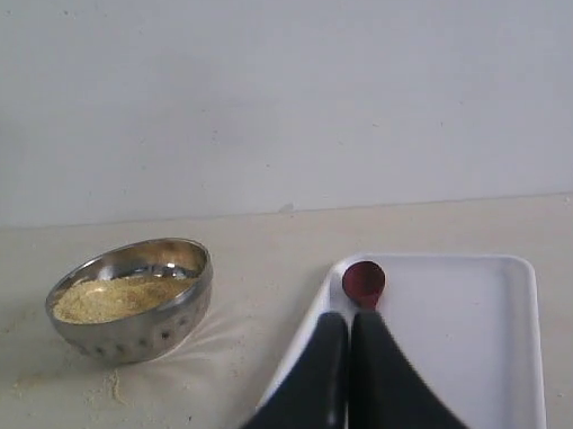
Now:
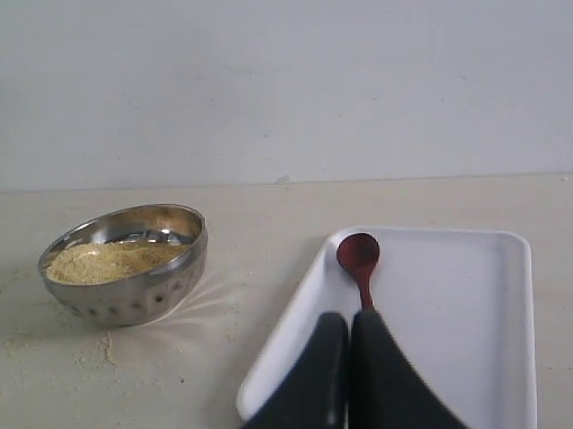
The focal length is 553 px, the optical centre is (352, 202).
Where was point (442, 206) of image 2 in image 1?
[446, 231]
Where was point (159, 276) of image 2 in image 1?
[165, 311]
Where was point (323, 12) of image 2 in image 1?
[321, 45]
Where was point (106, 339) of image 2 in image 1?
[113, 377]
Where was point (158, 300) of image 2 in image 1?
[164, 336]
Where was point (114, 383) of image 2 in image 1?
[122, 422]
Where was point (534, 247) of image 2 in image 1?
[538, 270]
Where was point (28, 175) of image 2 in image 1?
[34, 212]
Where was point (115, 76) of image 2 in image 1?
[119, 112]
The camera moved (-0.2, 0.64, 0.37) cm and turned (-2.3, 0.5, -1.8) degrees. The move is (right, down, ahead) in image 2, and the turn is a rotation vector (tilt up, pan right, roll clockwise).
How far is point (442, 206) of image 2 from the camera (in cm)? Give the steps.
Match in image 1: (446, 231)
Lens distortion: small
Without the rotation = (446, 231) rotated by (2.3, -0.5, 1.8) degrees = (440, 212)
Parallax in y = 212 - 206 = 6 px, too small to triangulate
Estimated depth ≈ 62.7 cm
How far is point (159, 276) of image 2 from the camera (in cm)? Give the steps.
Match in image 1: (165, 311)
Lens distortion: small
Without the rotation = (165, 311) rotated by (2.3, -0.5, 1.8) degrees = (158, 282)
Parallax in y = 282 - 276 = 6 px, too small to triangulate
Estimated depth ≈ 44.6 cm
